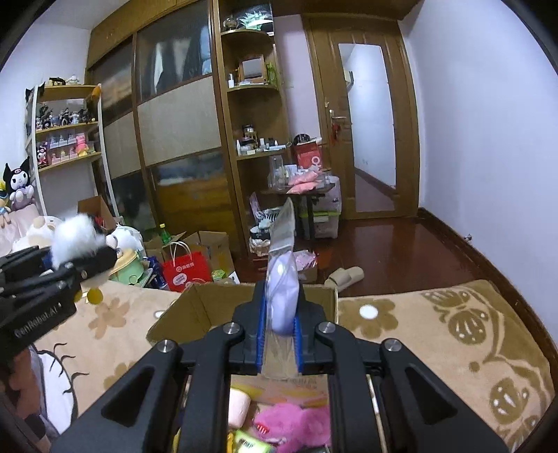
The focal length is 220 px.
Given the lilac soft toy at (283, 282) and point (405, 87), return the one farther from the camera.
point (405, 87)

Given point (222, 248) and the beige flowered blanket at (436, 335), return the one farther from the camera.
point (222, 248)

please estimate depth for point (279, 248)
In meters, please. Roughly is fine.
about 0.11m

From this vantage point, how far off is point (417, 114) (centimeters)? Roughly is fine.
about 143cm

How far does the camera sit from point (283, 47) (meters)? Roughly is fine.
about 1.36m

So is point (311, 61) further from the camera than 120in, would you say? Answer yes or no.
no

